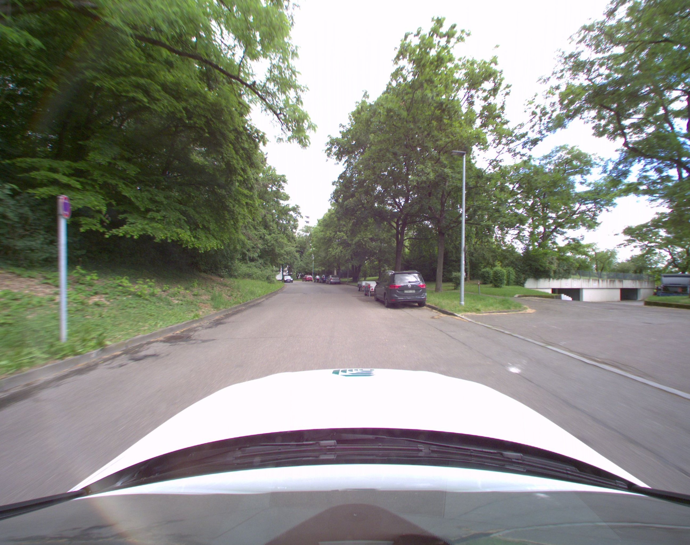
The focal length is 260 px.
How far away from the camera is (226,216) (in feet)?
44.3

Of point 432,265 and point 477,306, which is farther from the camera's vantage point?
point 432,265

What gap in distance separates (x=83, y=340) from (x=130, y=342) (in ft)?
2.45

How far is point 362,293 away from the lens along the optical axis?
19347 millimetres

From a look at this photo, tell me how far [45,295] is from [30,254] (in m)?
2.54

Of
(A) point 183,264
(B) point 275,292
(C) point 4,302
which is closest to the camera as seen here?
(C) point 4,302

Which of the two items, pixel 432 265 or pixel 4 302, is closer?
pixel 4 302

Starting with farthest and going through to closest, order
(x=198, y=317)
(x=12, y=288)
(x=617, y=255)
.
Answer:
(x=617, y=255) → (x=198, y=317) → (x=12, y=288)

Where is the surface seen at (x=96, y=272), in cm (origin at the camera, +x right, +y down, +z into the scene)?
(-876, 6, 894)

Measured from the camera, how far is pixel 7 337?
13.8 feet

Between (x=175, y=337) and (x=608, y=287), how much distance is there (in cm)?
5100

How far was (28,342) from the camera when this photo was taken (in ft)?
13.9

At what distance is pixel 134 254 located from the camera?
12.0 metres

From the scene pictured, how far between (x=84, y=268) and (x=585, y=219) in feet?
131

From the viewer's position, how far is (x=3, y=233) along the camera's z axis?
6.40 meters

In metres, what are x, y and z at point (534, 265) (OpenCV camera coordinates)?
(19.63, -0.56, 27.38)

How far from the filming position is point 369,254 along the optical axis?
121 ft

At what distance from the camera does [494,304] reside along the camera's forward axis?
1024cm

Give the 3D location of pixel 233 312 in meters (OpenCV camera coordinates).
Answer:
(-4.85, 1.71, 10.72)

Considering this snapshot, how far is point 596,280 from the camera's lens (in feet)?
115

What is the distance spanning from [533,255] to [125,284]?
34531mm

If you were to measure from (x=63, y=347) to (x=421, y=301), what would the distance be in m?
10.7

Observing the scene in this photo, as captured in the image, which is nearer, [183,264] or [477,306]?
[477,306]
